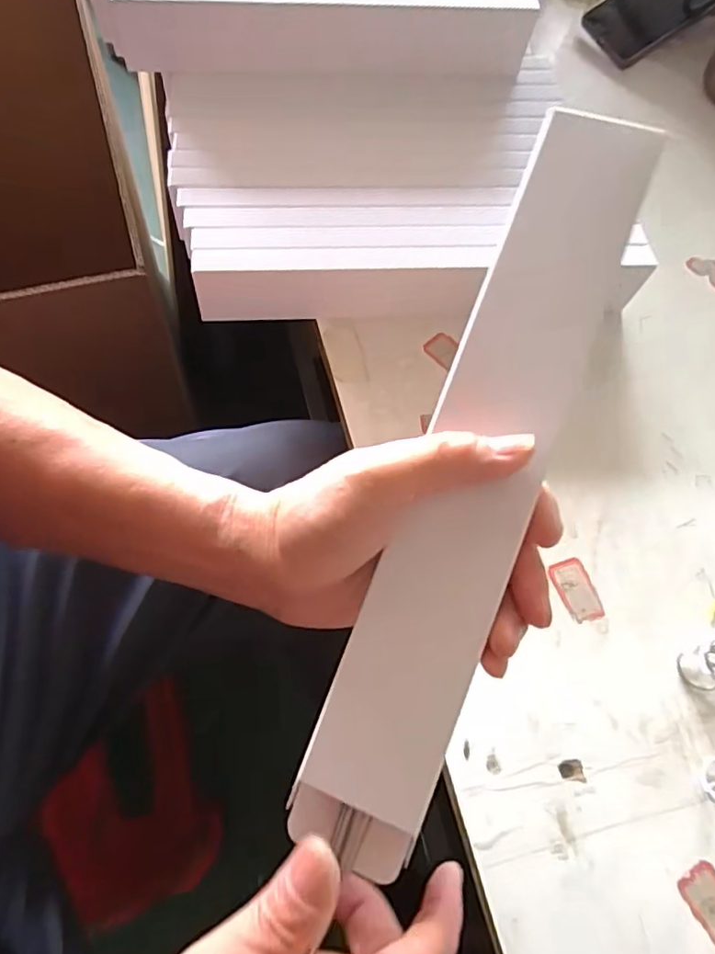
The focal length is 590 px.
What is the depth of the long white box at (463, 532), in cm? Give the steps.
Opposite edges: (614, 119), (337, 858)
Actual span ≈ 33.0 cm
Span in the image = sqrt((614 - 337)^2 + (858 - 119)^2) = 789 px
Distance from the camera = focal length * actual span / span in the image = 590 * 33.0 / 789 = 24.7 cm
